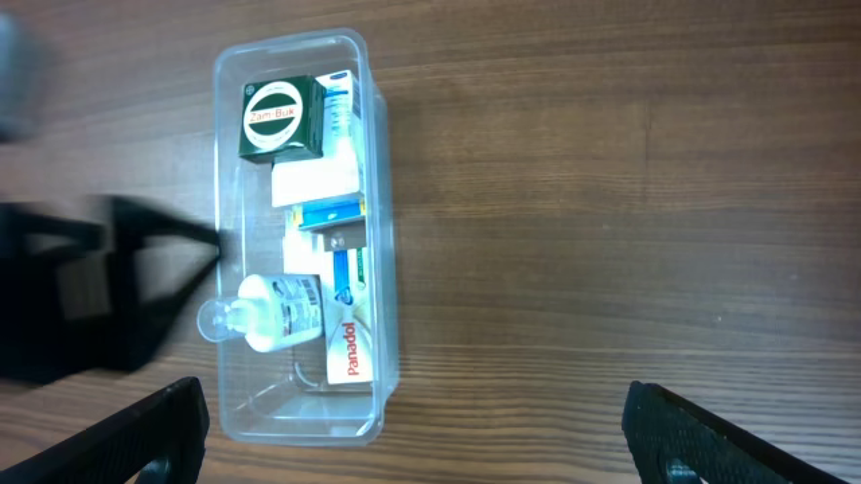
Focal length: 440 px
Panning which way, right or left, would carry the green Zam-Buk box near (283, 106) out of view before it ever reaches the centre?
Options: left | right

right

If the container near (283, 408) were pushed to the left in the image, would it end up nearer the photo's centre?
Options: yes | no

no

